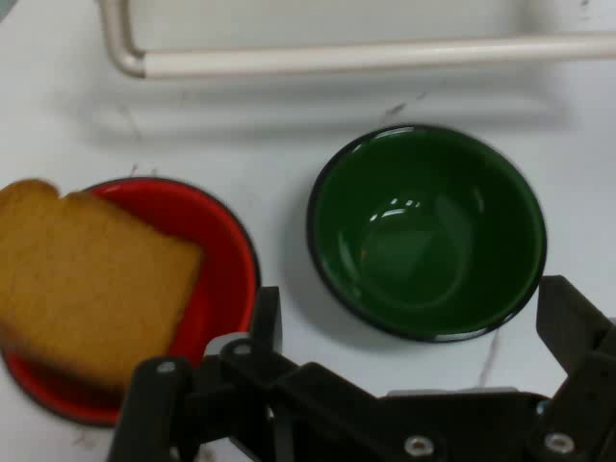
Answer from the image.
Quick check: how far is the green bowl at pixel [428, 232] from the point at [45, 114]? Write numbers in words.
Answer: Thirty centimetres
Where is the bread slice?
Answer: The bread slice is in the red bowl.
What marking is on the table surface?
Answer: The white surface has faint grey, vein-like marks.
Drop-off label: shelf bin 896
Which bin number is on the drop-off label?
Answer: The drop-off label says bin 896.
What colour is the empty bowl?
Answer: The empty bowl is green.
